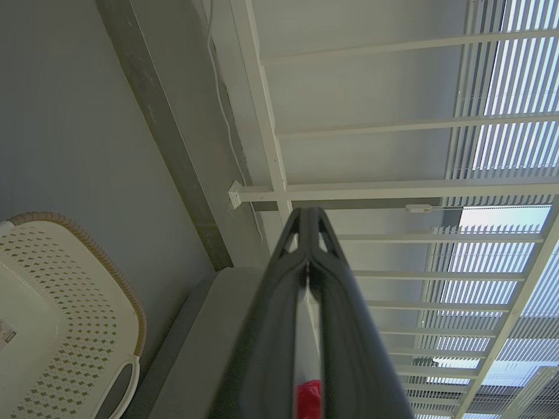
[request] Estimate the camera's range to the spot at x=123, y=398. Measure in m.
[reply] 0.402 m
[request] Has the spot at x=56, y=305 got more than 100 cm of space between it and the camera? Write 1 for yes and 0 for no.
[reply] 0
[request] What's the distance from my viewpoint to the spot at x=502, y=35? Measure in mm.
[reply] 641 mm
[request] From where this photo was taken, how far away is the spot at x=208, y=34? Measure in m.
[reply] 0.808 m
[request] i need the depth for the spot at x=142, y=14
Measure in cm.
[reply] 55.3 cm
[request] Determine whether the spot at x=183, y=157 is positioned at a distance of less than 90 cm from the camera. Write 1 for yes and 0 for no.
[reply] 1
